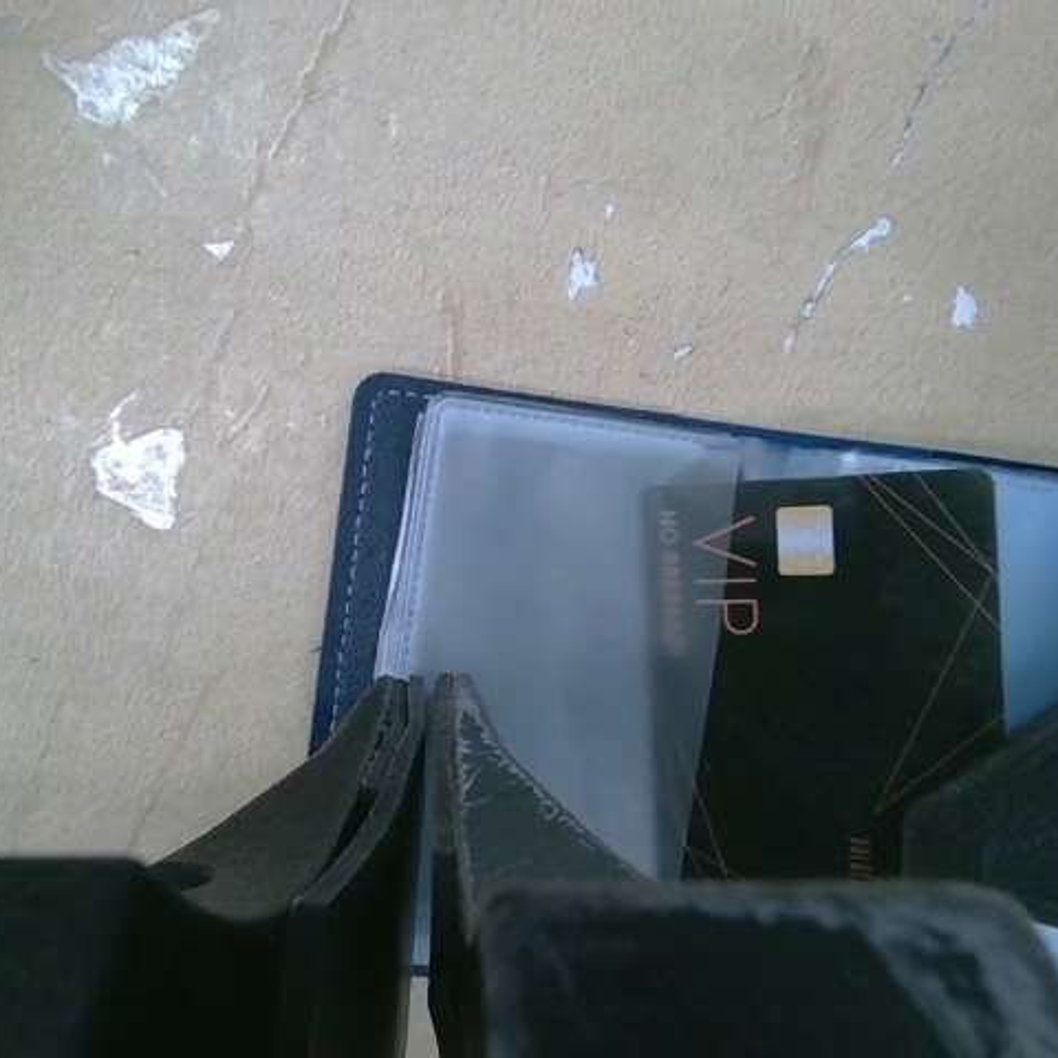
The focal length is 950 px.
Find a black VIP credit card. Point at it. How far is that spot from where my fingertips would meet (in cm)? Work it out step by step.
Where the fingertips would meet: at (427, 698), depth ≈ 14.8 cm
Black VIP credit card: at (829, 571), depth ≈ 15.7 cm
Ahead = object depth − fingertip depth = 15.7 − 14.8 = 0.9 cm
Right of the fingertips ≈ 6.6 cm
Down from the fingertips ≈ -1.9 cm
Distance = √(ahead² + right² + down²) = √(0.9² + 6.6² + (-1.9)²) = 6.9 cm
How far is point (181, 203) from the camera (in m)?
0.165
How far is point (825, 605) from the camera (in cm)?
15.7
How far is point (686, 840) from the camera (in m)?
0.165
